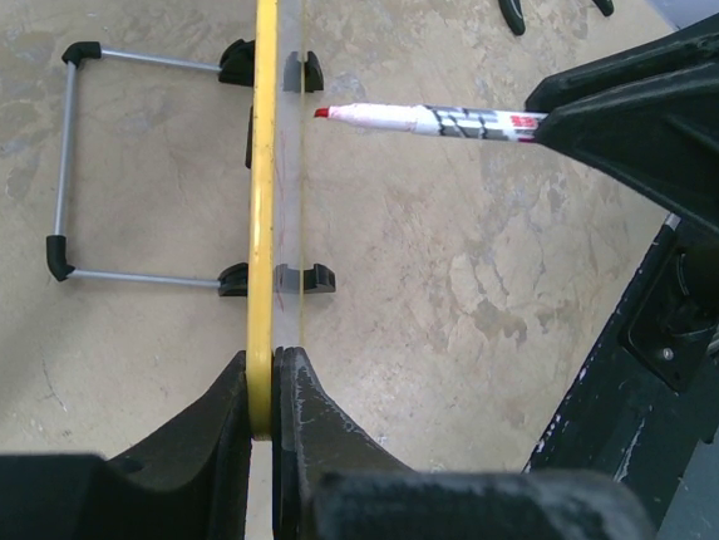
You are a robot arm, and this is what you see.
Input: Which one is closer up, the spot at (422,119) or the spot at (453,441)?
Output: The spot at (422,119).
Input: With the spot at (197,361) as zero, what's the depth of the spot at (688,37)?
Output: -0.136 m.
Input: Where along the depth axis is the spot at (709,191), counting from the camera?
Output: 0.197 m.
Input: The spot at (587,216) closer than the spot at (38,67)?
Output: No.
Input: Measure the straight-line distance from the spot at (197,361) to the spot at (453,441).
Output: 0.181 m.
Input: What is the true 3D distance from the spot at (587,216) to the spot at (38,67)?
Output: 0.429 m.
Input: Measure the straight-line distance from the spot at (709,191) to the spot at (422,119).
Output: 0.103 m.
